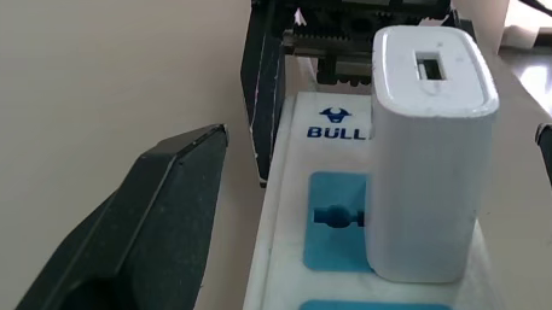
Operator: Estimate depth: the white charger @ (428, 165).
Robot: 9.3 cm
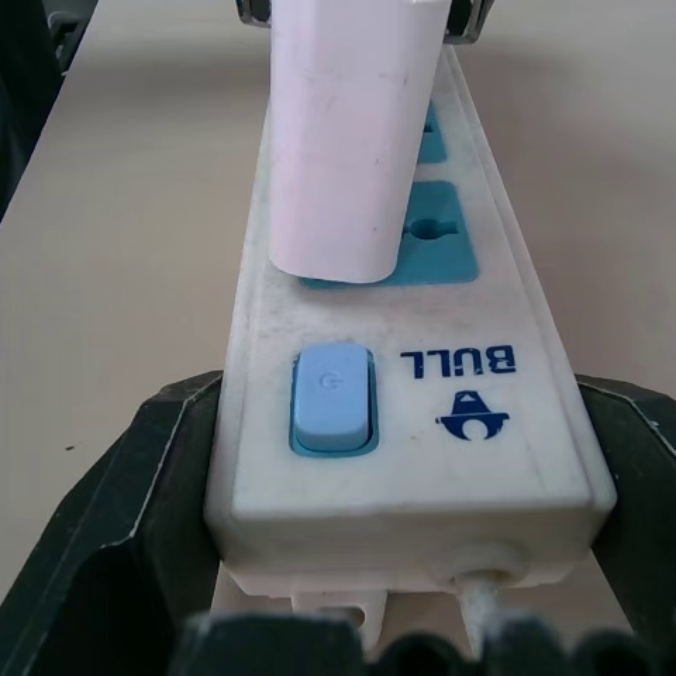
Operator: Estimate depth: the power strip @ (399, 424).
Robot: 7.9 cm
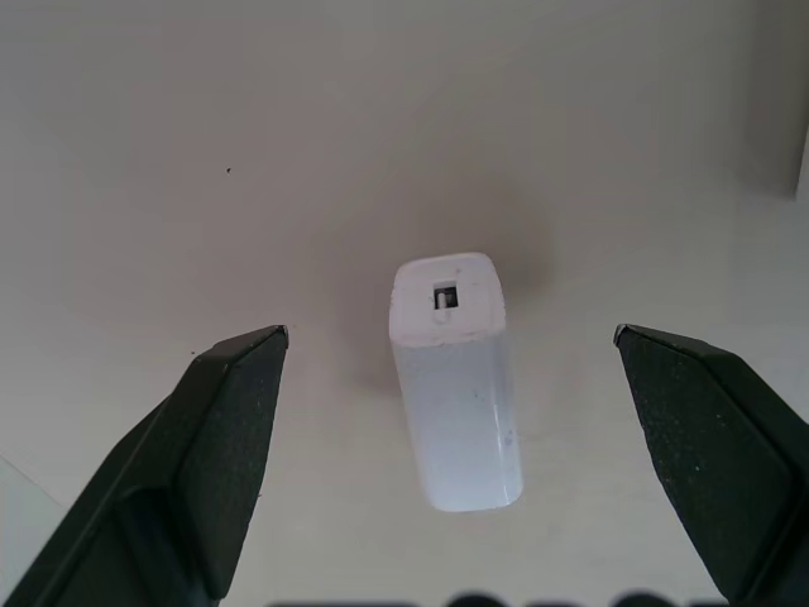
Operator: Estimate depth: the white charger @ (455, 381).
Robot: 9.1 cm
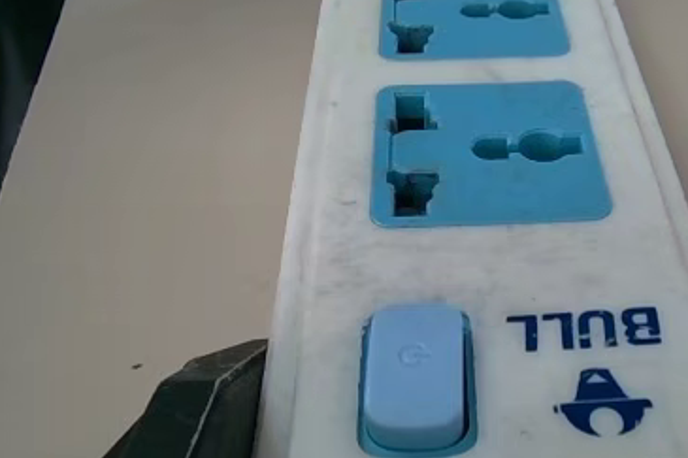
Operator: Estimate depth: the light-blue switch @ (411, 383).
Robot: 7.7 cm
